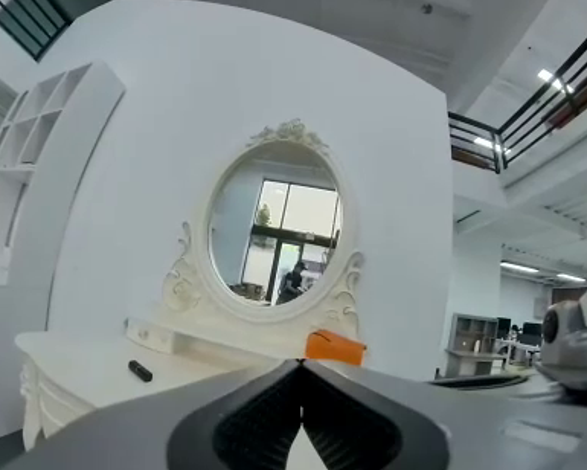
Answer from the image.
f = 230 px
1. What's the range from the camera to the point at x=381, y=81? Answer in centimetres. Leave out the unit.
92.5
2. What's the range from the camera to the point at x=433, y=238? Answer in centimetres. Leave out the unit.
73.8
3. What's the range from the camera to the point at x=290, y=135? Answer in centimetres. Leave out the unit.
80.6
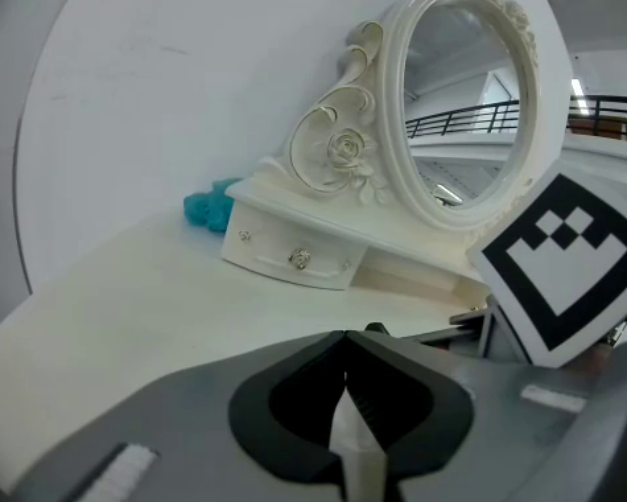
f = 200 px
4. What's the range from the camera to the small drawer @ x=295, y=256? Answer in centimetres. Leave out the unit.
21.7
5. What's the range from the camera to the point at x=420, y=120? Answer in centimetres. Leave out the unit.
400.9
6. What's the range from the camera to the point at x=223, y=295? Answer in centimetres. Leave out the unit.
18.7
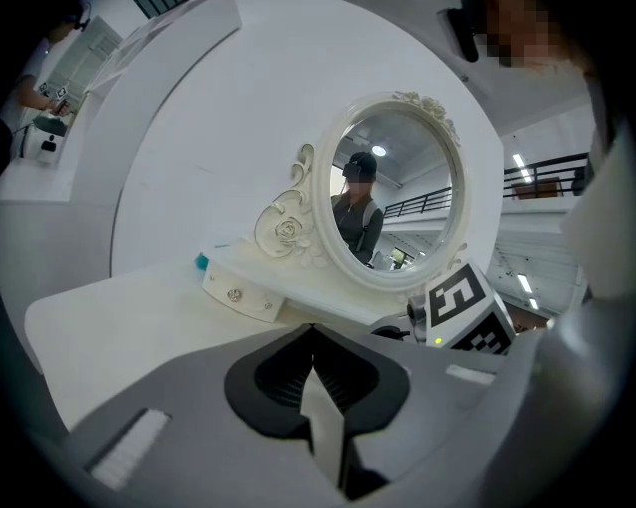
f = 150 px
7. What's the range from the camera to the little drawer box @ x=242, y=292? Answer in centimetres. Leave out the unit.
26.5
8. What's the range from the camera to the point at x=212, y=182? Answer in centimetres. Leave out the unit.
37.0
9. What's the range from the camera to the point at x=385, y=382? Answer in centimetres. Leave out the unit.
4.4
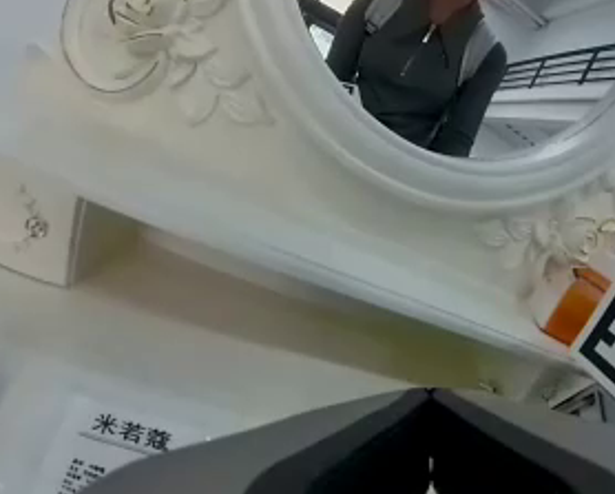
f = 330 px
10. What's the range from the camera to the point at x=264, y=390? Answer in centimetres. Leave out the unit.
22.7
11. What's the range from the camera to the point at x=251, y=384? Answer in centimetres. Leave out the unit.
22.8
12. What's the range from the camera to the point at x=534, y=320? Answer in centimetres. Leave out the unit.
28.4
